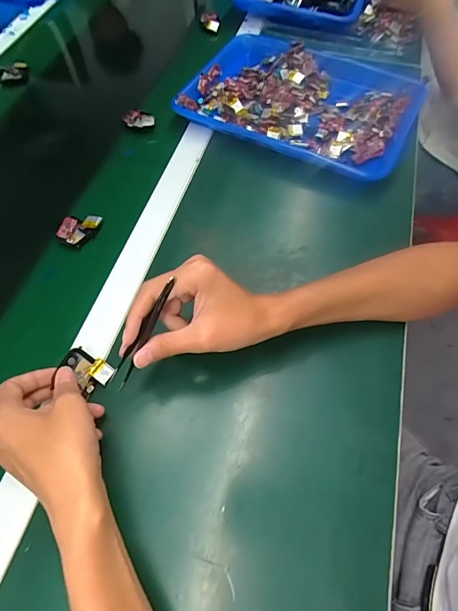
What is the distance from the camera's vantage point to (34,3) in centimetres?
78.3

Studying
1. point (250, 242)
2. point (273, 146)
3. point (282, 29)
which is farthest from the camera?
point (282, 29)

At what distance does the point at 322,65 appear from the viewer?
2.051 feet

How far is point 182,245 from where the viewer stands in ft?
1.630

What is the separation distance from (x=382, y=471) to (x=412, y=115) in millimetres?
512

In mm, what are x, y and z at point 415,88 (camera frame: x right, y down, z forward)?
(292, -340, 601)

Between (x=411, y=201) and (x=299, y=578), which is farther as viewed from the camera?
(x=411, y=201)

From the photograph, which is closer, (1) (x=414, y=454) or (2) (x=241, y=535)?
(2) (x=241, y=535)

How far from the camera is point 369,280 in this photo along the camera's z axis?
0.378 metres

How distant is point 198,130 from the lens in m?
0.570

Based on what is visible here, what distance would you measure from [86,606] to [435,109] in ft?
3.203

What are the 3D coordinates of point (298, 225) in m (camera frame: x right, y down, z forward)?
(0.089, -0.103, 0.493)

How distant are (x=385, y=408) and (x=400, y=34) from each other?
0.704 meters

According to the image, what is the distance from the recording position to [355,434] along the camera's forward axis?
1.195 ft

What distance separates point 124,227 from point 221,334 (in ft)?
0.814

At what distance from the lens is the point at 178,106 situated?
1.827 ft

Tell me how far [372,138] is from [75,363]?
49.0cm

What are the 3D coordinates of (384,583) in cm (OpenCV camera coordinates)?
(11.9, 21.2, 29.3)

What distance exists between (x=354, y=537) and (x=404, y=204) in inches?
15.87

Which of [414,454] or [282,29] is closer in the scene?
[414,454]

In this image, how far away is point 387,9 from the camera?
0.682 m

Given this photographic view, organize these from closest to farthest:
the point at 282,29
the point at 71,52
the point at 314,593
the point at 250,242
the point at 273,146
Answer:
1. the point at 314,593
2. the point at 250,242
3. the point at 273,146
4. the point at 282,29
5. the point at 71,52

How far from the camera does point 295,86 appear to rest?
584 millimetres
